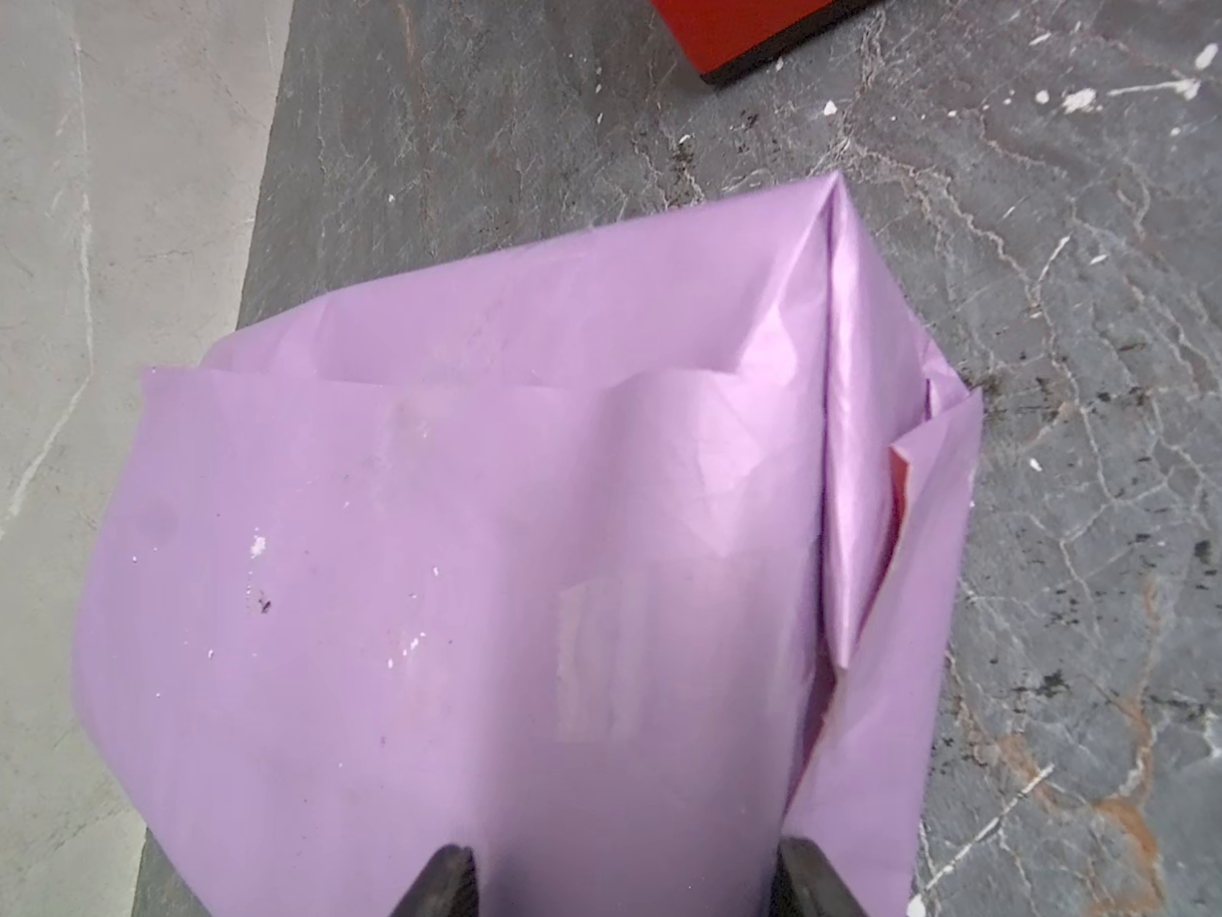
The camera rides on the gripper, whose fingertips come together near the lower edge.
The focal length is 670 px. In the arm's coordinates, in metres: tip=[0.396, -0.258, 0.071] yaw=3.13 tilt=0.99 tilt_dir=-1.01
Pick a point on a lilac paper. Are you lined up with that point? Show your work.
Lilac paper: pixel (538, 524)
Spot straight below the gripper: (620, 900)
Offset right in the picture ≈ -0.004 m
Offset up in the picture ≈ 0.049 m
Picture right, in the arm's axes = (cos(yaw), sin(yaw)) = (cos(3.13), sin(3.13)) = (-1.000, 0.012)
Picture up, in the arm's axes = (-sin(yaw), cos(yaw)) = (-0.012, -1.000)
Move = offset right × picture right + offset up × picture up = -0.004 × (-1.000, 0.012) + 0.049 × (-0.012, -1.000) = (0.003, -0.049) m
New position = tip + move = (0.396, -0.258) + (0.003, -0.049) = (0.399, -0.307) m
Length of the move = √(0.003² + (-0.049)²) = 0.049 m
Lined up (within 0.02 m)? 0.049 ≥ 0.02, so no
